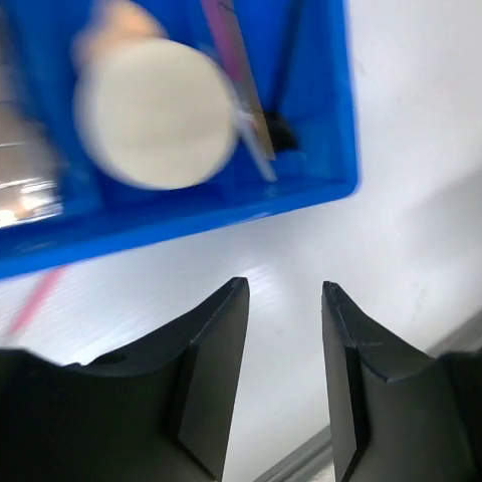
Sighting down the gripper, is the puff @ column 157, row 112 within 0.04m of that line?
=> No.
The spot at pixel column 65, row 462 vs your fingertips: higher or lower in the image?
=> Lower.
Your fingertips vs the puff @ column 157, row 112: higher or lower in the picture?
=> Lower.
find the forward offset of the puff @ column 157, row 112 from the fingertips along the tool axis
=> 0.127m.
